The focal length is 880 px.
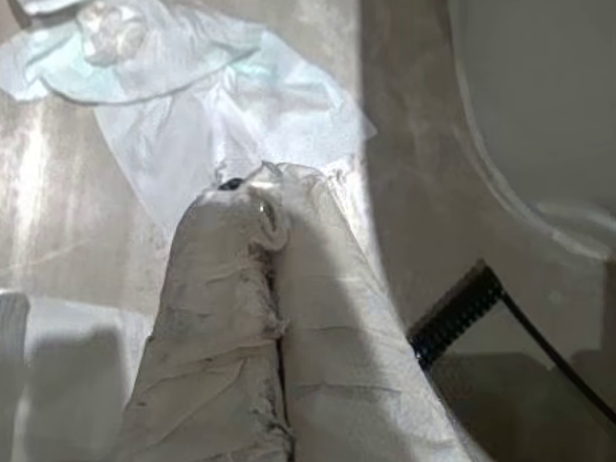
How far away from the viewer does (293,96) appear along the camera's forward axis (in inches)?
25.97

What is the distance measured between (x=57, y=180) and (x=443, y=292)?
0.981ft

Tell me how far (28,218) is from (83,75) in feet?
0.363

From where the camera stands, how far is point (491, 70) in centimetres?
65.1

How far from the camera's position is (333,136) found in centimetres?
66.5

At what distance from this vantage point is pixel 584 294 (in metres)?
0.696

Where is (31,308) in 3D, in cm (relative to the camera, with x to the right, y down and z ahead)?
(-19.8, 5.4, 60.8)

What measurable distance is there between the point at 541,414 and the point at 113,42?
1.369ft

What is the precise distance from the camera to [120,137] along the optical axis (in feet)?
2.056

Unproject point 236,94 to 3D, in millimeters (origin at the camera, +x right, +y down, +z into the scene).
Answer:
(-53, -101, 645)

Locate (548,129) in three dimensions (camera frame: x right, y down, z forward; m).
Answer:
(0.158, -0.068, 0.615)

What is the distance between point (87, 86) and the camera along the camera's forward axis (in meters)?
0.621

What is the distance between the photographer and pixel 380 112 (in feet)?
2.227

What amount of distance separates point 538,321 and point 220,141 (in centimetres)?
27.5

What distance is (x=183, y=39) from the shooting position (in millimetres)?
631

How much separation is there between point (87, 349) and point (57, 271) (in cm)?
6.1

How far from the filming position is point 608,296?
2.302 ft

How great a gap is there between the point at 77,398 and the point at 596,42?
0.404 meters
